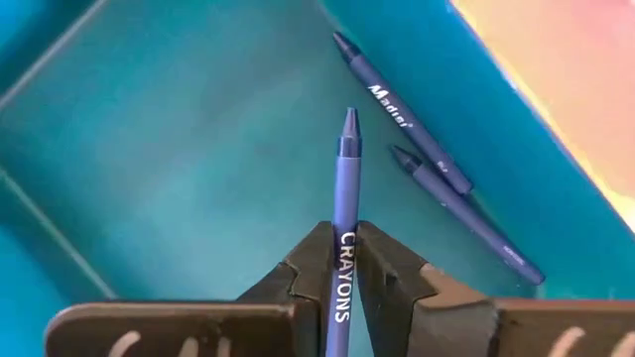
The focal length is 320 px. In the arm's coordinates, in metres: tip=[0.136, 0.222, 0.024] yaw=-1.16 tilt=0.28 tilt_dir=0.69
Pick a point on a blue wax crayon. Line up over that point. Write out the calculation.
Blue wax crayon: pixel (367, 73)
Spot straight below the gripper: (348, 216)
Gap right in the picture ≈ 0.007 m
Gap up in the picture ≈ 0.062 m
Picture right, in the arm's axes = (cos(yaw), sin(yaw)) = (cos(-1.16), sin(-1.16)) = (0.399, -0.917)
Picture up, in the arm's axes = (-sin(yaw), cos(yaw)) = (0.917, 0.399)
Move = gap right × picture right + gap up × picture up = 0.007 × (0.399, -0.917) + 0.062 × (0.917, 0.399) = (0.060, 0.018) m
Target = tip + move = (0.136, 0.222) + (0.060, 0.018) = (0.196, 0.240) m
Distance to move = √(0.060² + 0.018²) = 0.063 m
Lined up before the move (within 0.02 m)? 0.063 ≥ 0.02, so no
